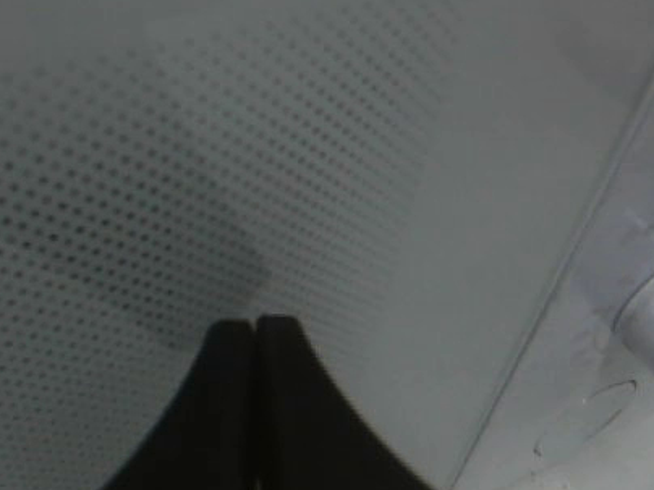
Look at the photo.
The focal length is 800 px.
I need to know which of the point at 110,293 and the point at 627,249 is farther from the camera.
the point at 627,249
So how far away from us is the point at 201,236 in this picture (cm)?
roughly 12.4 cm
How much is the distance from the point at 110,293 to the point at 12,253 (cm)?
roughly 1.9 cm
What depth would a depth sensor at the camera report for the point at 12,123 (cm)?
roughly 9.3 cm
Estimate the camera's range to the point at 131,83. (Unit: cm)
roughly 10.0 cm
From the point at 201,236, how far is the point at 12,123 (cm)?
roughly 3.8 cm
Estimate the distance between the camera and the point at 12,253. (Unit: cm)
roughly 10.5 cm
